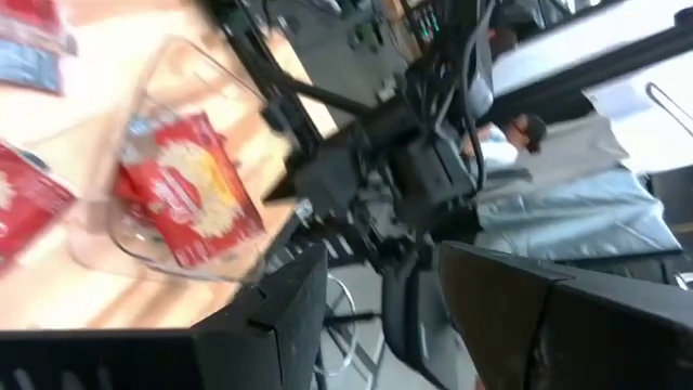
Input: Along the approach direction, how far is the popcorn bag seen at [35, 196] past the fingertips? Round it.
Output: Roughly 22 cm ahead of the tips.
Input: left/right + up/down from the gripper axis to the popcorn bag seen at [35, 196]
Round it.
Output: It's 32 cm to the left and 6 cm down.
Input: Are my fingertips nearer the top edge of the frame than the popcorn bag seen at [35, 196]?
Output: No.
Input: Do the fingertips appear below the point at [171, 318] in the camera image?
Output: No.
